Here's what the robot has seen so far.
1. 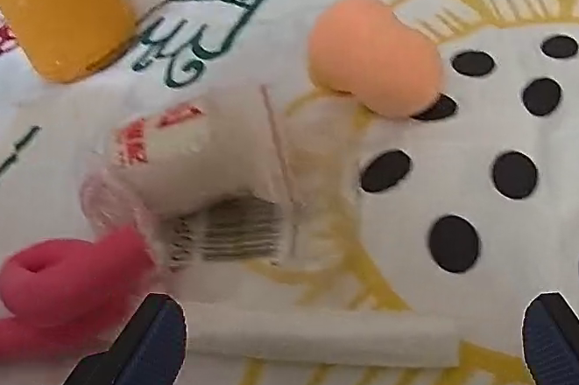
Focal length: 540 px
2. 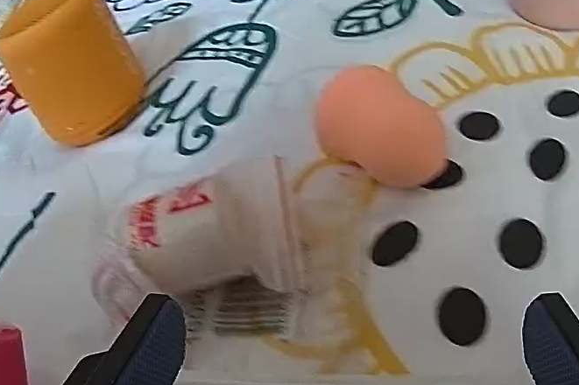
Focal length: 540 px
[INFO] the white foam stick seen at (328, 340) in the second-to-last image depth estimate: 14.3 centimetres.
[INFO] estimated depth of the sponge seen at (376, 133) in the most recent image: 19.2 centimetres.
